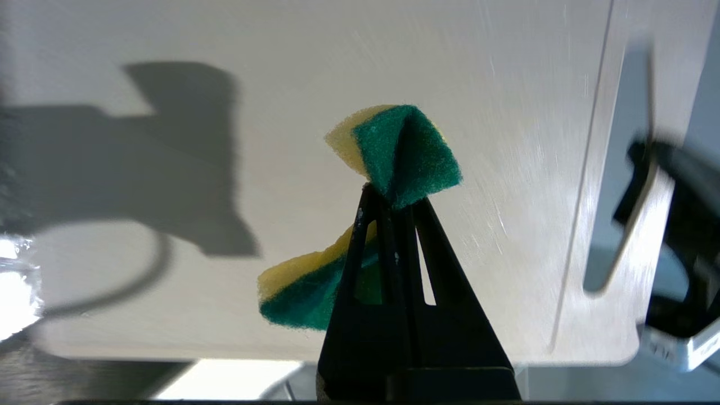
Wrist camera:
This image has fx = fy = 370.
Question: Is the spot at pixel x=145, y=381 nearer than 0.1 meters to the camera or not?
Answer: no

